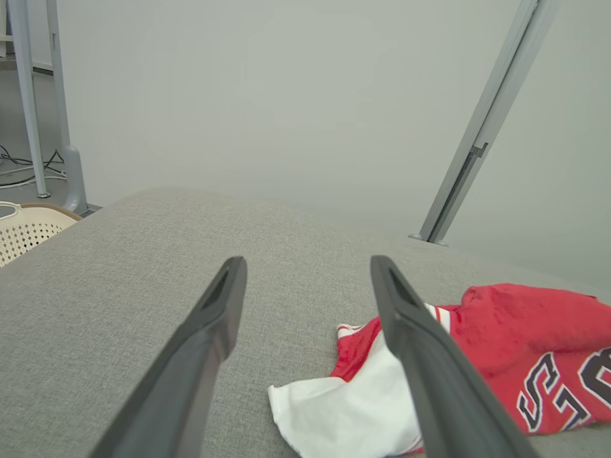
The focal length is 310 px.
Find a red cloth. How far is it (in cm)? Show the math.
Location: (580, 366)
Endpoints: (574, 427), (580, 294)
Size in the image = √((580 - 574)² + (427 - 294)²) = 133 px
Actual size ≈ 10.5 cm
Depth = focal length × actual size / size in the image = 310 × 10.5 / 133 = 24.5 cm
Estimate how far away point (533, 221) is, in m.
0.77
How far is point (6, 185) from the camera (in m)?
1.06
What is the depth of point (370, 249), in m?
0.42
